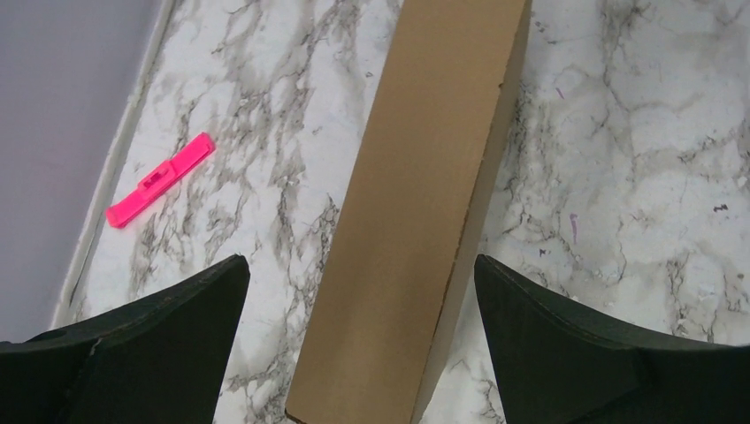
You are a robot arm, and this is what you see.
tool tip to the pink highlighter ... 38.0 cm
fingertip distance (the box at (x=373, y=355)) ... 5.1 cm
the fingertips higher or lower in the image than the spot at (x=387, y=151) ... lower
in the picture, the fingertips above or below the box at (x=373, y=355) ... above
